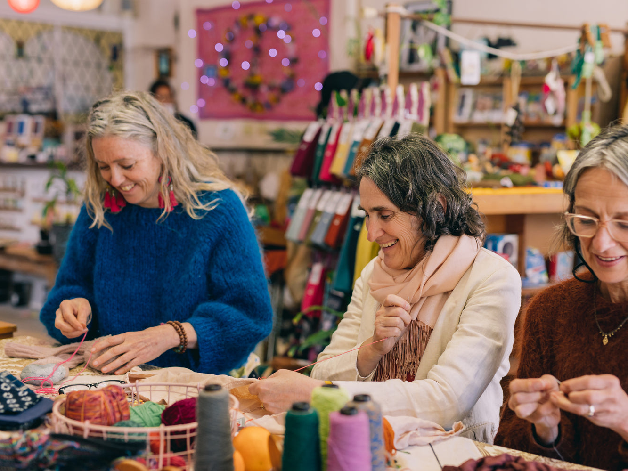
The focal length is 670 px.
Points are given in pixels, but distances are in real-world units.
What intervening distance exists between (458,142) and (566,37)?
285 centimetres

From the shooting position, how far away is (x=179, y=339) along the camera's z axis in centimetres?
204

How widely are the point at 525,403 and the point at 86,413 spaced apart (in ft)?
2.72

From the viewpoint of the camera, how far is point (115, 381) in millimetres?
1790

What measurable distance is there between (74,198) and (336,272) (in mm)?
3247

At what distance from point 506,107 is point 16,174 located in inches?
188

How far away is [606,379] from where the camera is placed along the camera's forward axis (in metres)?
1.19

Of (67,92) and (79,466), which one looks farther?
(67,92)

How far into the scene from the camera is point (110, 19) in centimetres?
774

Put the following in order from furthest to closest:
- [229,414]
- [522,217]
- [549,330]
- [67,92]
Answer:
[67,92]
[522,217]
[549,330]
[229,414]

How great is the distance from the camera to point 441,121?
21.1 feet

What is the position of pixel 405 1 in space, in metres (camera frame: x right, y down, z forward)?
(0.91, -2.32, 6.60)

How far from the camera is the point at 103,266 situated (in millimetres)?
2325

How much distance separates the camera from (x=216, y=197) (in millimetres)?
2311

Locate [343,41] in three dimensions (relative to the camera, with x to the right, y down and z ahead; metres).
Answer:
(0.26, -1.68, 5.76)

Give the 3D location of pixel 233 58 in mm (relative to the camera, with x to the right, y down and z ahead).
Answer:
(-809, -1781, 6671)

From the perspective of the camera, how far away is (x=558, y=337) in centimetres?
154

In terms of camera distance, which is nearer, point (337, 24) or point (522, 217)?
point (522, 217)

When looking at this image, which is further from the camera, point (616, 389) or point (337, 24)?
point (337, 24)

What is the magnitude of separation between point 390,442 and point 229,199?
4.01ft

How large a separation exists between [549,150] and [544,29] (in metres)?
1.29

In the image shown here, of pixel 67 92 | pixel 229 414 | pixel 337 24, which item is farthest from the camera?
pixel 67 92

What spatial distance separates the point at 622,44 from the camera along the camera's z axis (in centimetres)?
572
